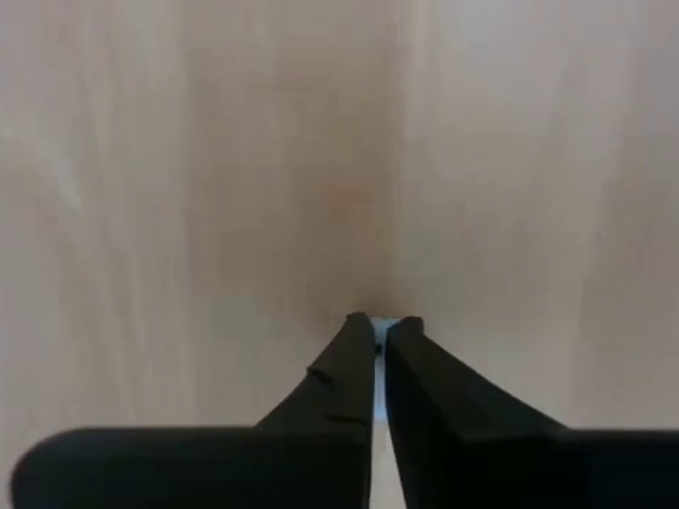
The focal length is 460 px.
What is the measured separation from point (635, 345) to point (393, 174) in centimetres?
7.3

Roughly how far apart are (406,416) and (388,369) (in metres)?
0.012

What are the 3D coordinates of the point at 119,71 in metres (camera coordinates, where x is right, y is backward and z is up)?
(-0.047, -0.096, 0.039)

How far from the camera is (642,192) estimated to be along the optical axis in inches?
4.02

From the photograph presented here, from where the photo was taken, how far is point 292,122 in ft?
0.325

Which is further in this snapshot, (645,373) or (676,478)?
(645,373)

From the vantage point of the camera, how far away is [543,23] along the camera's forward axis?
0.306 ft

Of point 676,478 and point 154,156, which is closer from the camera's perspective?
point 676,478

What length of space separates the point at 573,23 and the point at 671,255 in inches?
2.23

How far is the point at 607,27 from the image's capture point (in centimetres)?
9.3

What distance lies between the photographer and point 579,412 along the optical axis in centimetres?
11.7

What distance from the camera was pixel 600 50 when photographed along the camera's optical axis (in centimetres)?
9.5

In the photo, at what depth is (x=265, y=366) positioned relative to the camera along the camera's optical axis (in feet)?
0.375

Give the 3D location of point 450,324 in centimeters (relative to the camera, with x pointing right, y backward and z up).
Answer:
(2.7, -11.1, -1.7)

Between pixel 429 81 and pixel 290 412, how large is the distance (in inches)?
2.84

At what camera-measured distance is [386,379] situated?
0.094 m

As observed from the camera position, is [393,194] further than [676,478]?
Yes
